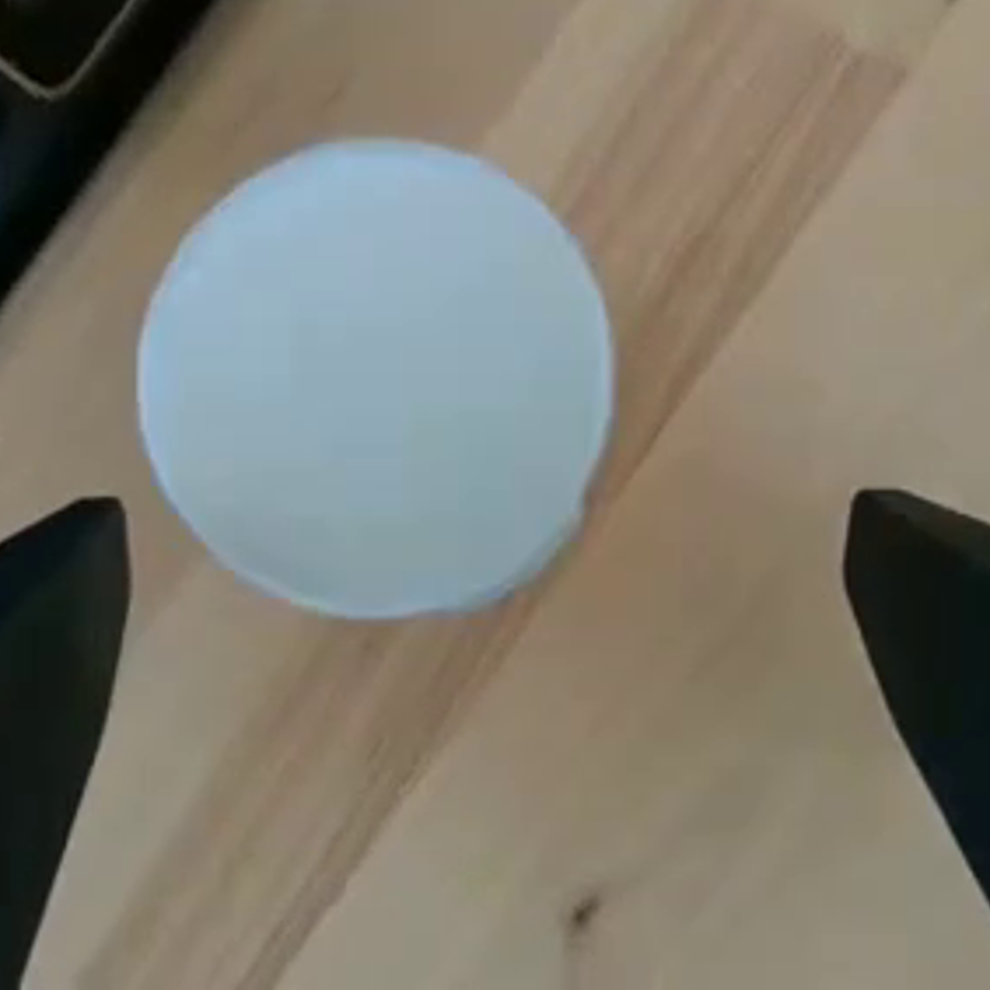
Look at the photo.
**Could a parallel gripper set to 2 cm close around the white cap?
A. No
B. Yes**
A.

